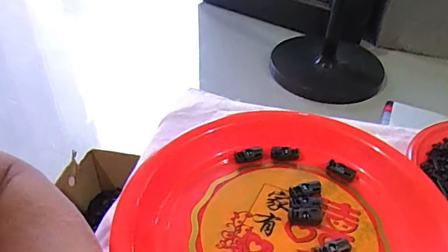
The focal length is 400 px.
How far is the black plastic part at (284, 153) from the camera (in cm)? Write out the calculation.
Edge pixels: (270, 153), (299, 153)
Actual size: about 2.8 cm
Size in pixels = 299 - 270 = 29 px
Depth = focal length * actual size / size in pixels = 400 * 2.8 / 29 = 38.6 cm
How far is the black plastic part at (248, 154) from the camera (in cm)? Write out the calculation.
Edge pixels: (234, 158), (263, 152)
Actual size: about 2.8 cm
Size in pixels = sqrt((263 - 234)^2 + (158 - 152)^2) = 30 px
Depth = focal length * actual size / size in pixels = 400 * 2.8 / 30 = 37.3 cm
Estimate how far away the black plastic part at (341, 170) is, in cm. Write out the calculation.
Edge pixels: (326, 164), (355, 177)
Actual size: about 2.9 cm
Size in pixels = sqrt((355 - 326)^2 + (177 - 164)^2) = 32 px
Depth = focal length * actual size / size in pixels = 400 * 2.9 / 32 = 36.2 cm
